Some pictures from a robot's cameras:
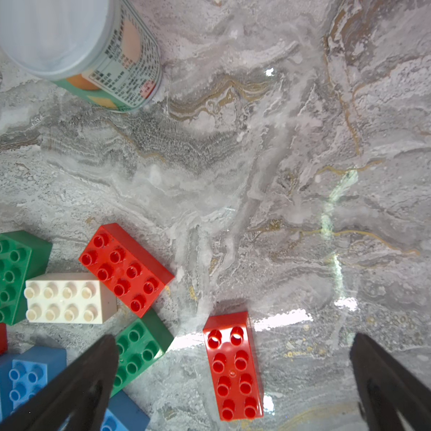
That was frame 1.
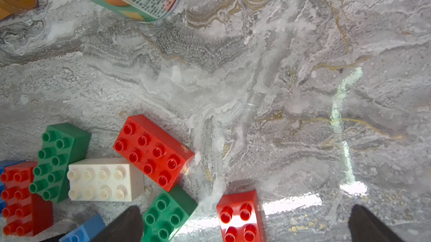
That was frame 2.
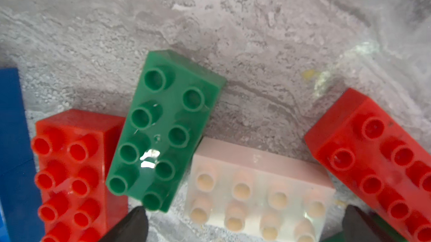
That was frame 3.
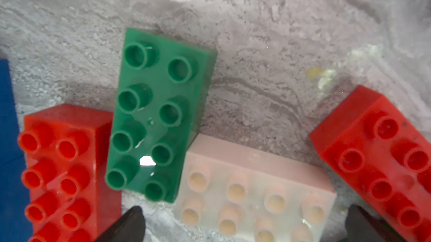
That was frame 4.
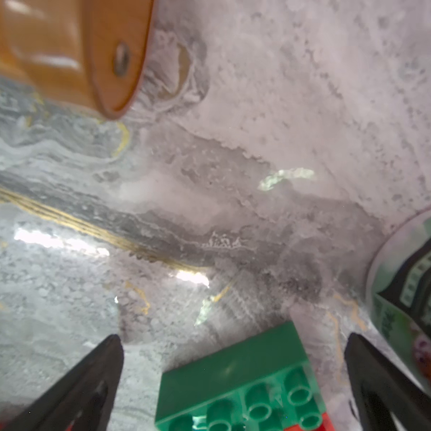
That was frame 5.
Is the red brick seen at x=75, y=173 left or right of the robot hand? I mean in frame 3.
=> Left!
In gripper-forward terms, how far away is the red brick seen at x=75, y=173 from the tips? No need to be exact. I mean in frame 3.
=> Around 1 cm forward.
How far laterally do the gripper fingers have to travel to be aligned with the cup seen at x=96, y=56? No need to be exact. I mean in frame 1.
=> 7 cm to the left, more or less.
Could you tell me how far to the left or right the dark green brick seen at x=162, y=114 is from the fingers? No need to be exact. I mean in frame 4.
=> For the dark green brick seen at x=162, y=114: 3 cm to the left.
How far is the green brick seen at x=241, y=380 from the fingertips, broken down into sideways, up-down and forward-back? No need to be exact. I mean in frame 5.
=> You'd move 0 cm to the right, 1 cm down and 1 cm back.
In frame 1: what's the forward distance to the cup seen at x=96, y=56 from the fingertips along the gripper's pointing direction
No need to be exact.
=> Around 8 cm to go.
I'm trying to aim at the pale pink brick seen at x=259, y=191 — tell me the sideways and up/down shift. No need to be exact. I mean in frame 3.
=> Adjust 1 cm to the right and 1 cm up.
